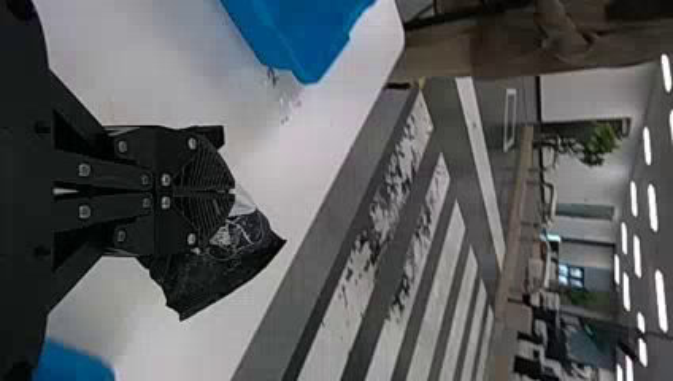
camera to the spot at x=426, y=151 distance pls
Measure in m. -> 2.941 m.
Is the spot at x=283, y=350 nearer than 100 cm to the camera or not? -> No.
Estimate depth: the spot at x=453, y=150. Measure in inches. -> 140.1 in.
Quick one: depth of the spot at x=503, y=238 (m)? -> 6.347 m.
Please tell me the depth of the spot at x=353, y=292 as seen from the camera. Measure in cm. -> 207.1 cm.
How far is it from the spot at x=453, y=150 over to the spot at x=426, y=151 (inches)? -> 29.9 in.
